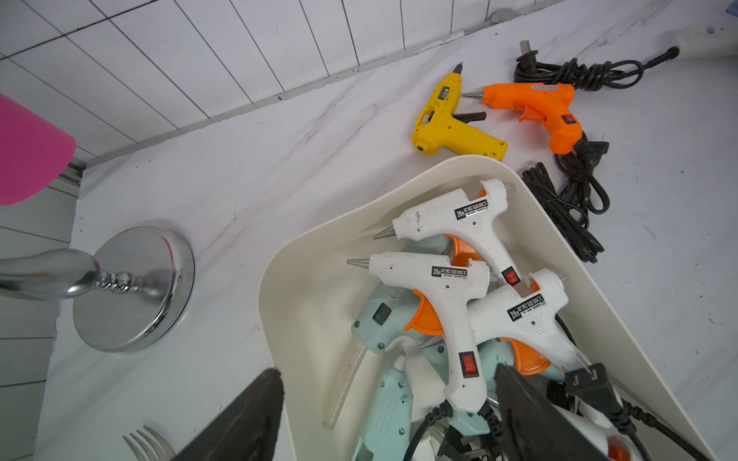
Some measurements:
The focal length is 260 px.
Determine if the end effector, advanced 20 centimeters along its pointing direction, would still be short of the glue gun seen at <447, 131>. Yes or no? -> yes
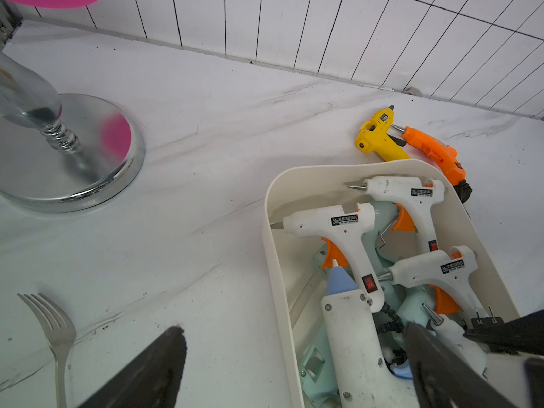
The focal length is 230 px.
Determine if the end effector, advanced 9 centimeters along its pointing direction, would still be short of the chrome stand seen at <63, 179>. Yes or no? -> yes
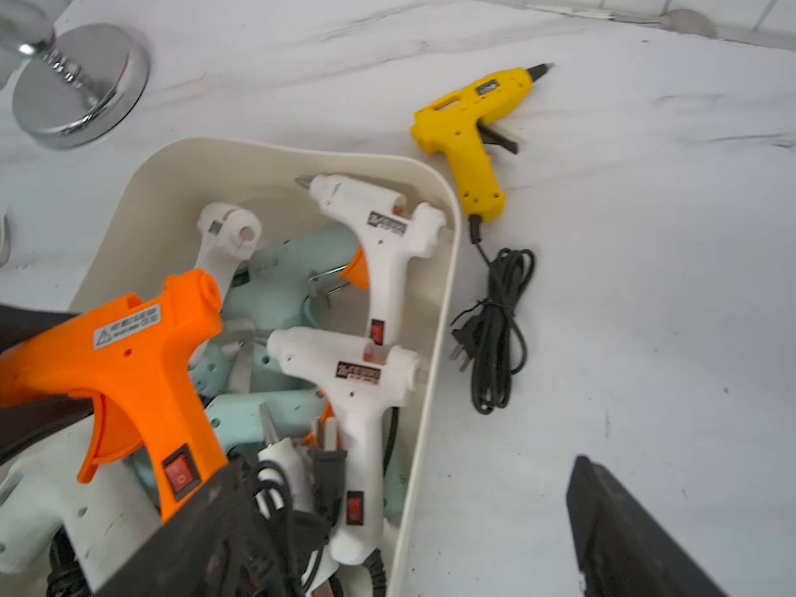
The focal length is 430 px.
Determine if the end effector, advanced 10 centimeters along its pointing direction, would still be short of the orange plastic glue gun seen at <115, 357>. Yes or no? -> no
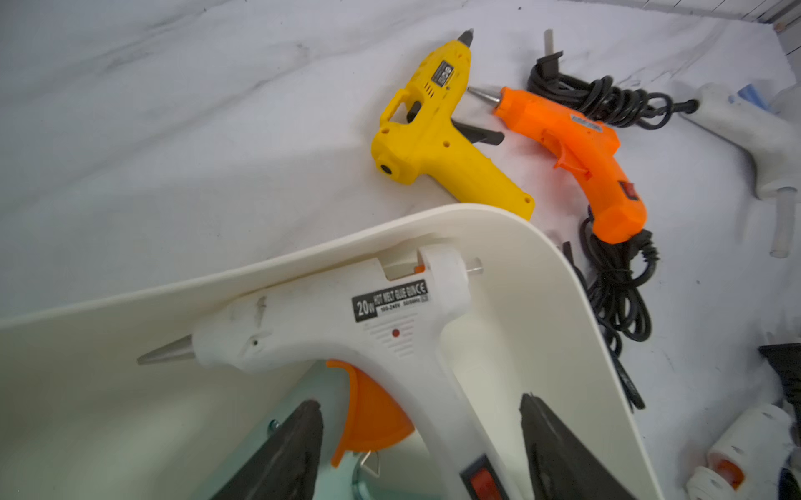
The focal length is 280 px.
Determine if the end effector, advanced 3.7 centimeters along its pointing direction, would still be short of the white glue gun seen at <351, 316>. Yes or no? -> no
